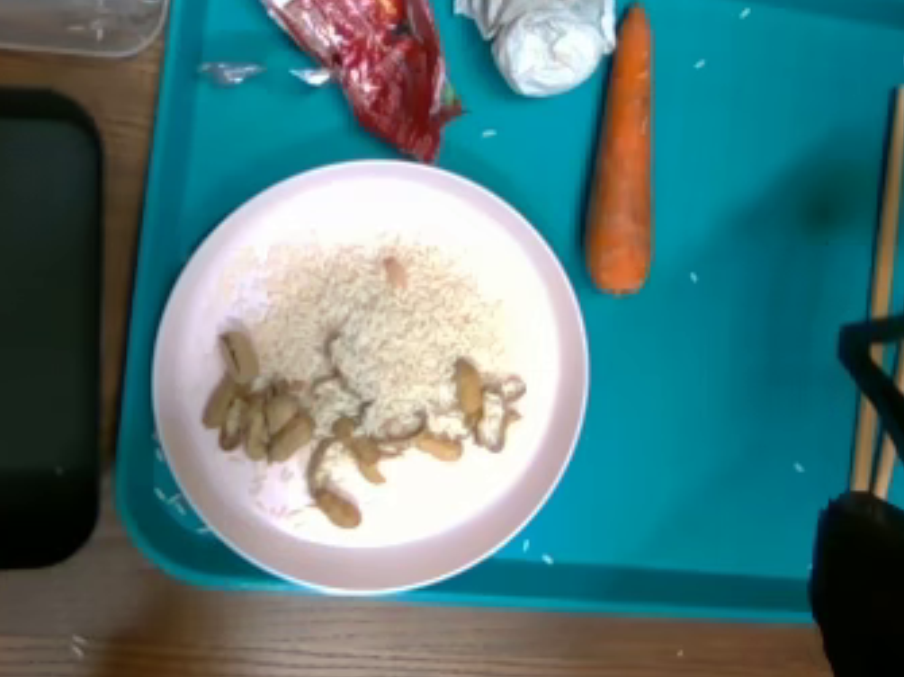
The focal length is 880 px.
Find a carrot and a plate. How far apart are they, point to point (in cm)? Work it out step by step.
Carrot: pixel (622, 195), depth ~ 38.3 cm
Plate: pixel (454, 508), depth ~ 39.1 cm
Offset in the image plane ~ 15.7 cm
Depth offset = 39.1 - 38.3 = 0.8 cm
Total distance = sqrt(offset in the image plane**2 + depth offset**2) = sqrt(15.7**2 + 0.8**2) = 15.7 cm
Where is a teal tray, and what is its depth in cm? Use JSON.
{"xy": [675, 524], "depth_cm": 41.5}
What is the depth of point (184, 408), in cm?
37.2
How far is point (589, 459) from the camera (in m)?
0.407
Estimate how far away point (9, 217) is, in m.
0.367
